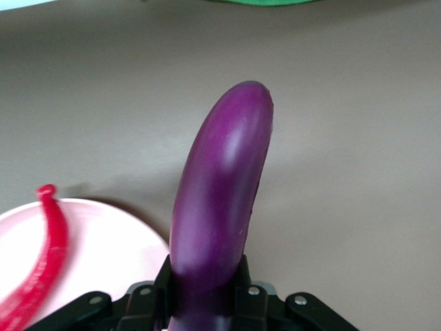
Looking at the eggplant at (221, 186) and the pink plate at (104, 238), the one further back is the pink plate.
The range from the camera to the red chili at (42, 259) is 20.9 cm.
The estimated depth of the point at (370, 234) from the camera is 25.6 cm.
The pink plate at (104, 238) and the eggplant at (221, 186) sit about 16.3 cm from each other.
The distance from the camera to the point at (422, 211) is 26.0 cm.
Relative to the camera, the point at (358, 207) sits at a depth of 25.6 cm.
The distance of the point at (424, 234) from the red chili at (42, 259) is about 34.4 cm.
